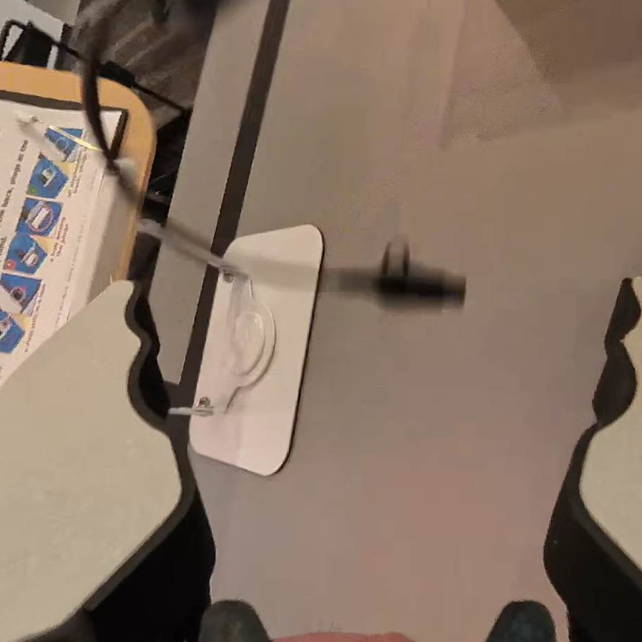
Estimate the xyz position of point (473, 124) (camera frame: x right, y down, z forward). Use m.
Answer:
(0.115, -0.144, 0.398)

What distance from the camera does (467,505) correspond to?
1.115 ft

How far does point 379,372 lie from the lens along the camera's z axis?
16.56 inches

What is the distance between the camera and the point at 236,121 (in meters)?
0.685

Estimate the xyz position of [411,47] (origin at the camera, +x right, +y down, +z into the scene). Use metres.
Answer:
(0.081, -0.234, 0.468)

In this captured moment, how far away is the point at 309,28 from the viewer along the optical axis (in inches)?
23.68

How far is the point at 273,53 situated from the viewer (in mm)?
650

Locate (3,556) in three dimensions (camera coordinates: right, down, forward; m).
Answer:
(-0.036, 0.027, 0.070)

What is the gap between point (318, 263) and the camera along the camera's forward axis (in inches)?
19.62

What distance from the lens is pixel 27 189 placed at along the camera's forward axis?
17.14 inches

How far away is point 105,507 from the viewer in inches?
2.93

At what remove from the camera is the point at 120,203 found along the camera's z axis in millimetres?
420
